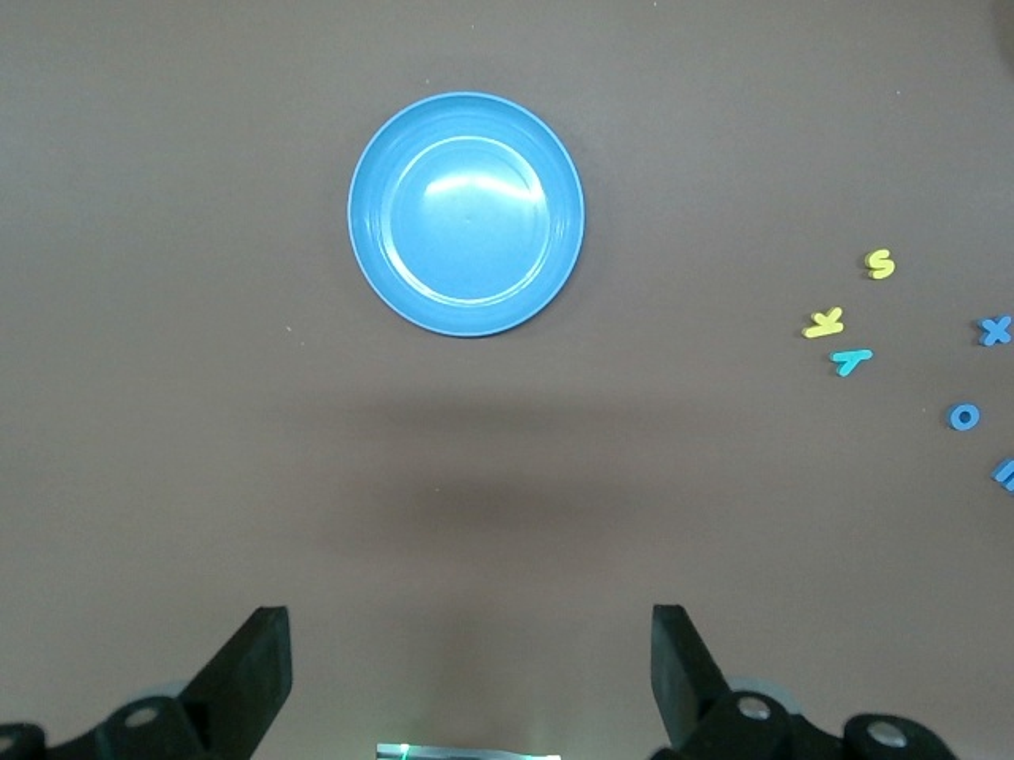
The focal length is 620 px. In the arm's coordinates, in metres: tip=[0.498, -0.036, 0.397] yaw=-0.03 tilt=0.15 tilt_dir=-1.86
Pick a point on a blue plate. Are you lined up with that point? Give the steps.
Blue plate: pixel (466, 201)
Spot straight below the gripper: (517, 351)
Offset right in the picture ≈ -0.042 m
Offset up in the picture ≈ 0.131 m
Picture right, in the arm's axes = (cos(yaw), sin(yaw)) = (cos(-0.03), sin(-0.03)) = (1.000, -0.030)
Picture up, in the arm's axes = (-sin(yaw), cos(yaw)) = (0.030, 1.000)
Move = offset right * picture right + offset up * picture up = -0.042 * (1.000, -0.030) + 0.131 * (0.030, 1.000) = (-0.038, 0.132) m
Target = tip + move = (0.498, -0.036) + (-0.038, 0.132) = (0.460, 0.096) m
Distance to move = sqrt((-0.038)^2 + 0.132^2) = 0.137 m
Lined up (within 0.02 m)? 0.137 >= 0.02, so no
